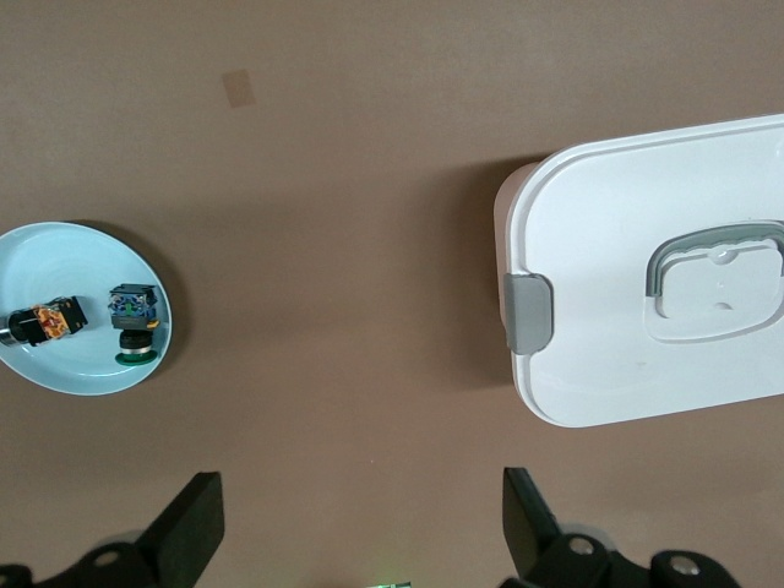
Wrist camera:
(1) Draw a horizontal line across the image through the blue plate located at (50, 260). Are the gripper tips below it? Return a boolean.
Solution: True.
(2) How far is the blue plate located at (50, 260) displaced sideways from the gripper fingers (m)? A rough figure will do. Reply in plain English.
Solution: Roughly 0.33 m left for the blue plate located at (50, 260).
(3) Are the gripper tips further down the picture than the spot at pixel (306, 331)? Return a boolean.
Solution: True.
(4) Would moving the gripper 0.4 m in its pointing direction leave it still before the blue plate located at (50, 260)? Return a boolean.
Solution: false
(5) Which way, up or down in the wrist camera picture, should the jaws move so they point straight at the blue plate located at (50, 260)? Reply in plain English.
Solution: Should be up.
